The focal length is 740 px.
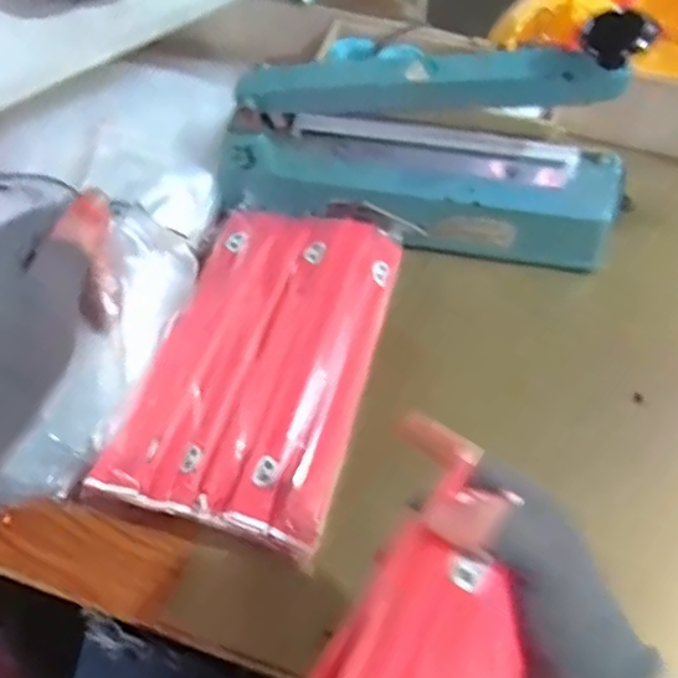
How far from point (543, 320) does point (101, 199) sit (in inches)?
17.02

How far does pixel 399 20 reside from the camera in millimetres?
631

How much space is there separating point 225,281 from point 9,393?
24.0 centimetres

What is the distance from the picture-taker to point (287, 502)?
472 millimetres

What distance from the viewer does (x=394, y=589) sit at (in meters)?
0.314

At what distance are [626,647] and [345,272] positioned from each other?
316 millimetres

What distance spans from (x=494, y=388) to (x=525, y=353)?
0.136ft

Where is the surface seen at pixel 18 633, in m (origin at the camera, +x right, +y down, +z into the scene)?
(-0.304, 0.279, 0.700)

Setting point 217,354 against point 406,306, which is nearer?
point 217,354

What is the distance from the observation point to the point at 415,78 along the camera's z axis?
19.42 inches

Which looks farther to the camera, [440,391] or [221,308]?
[440,391]

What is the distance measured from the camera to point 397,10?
2.057ft

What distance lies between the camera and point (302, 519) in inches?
18.68

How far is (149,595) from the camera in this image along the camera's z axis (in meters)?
0.491

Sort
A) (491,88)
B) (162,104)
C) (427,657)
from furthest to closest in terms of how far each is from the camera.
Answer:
(162,104), (491,88), (427,657)

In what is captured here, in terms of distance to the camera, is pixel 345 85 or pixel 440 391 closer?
pixel 345 85

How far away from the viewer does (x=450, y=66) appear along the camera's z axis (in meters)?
0.489

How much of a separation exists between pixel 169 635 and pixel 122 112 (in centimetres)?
40.7

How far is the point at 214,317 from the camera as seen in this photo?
536 mm

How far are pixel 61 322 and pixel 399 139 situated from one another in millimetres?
315

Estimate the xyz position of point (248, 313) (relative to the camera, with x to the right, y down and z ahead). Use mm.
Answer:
(-65, -18, 532)

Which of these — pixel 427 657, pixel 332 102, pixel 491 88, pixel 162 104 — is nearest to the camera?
pixel 427 657

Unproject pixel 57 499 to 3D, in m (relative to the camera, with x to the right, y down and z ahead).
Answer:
(-0.191, 0.109, 0.502)
